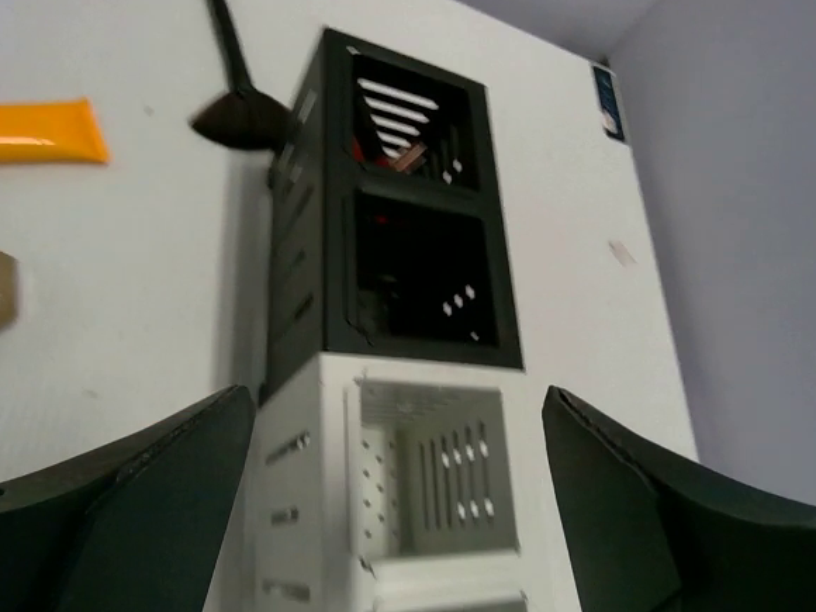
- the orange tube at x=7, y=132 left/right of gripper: left
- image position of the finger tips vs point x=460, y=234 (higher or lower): lower
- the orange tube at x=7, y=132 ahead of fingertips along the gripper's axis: 20.8cm
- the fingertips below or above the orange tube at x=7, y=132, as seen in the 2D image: below
